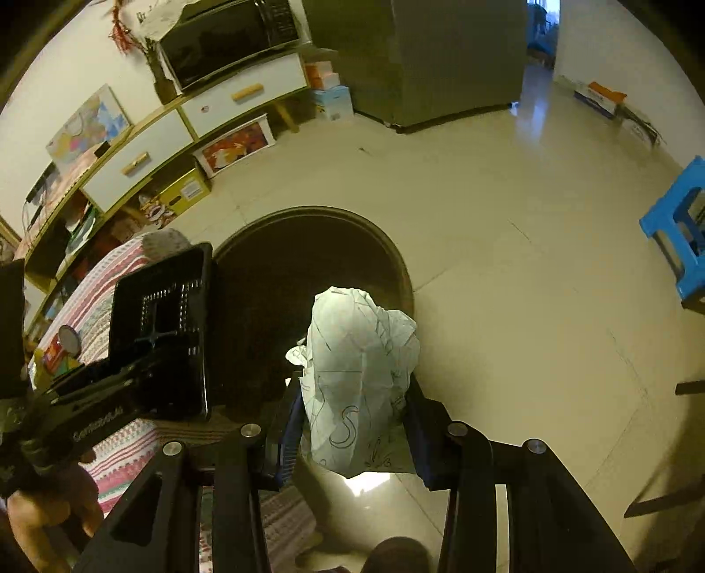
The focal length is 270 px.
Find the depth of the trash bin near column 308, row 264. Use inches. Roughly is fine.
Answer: approximately 15in
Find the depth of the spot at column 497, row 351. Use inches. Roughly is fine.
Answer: approximately 19in
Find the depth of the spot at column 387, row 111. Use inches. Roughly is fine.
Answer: approximately 32in
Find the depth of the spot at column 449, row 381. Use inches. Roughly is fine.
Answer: approximately 18in
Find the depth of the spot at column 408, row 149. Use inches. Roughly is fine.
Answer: approximately 31in
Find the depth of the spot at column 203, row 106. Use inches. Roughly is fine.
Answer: approximately 25in
